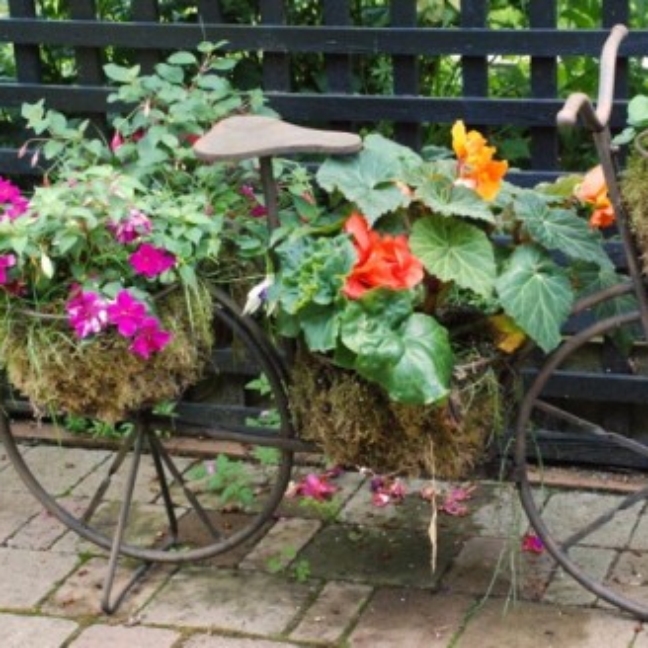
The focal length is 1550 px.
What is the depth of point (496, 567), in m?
4.051
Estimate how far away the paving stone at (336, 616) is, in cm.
388.7
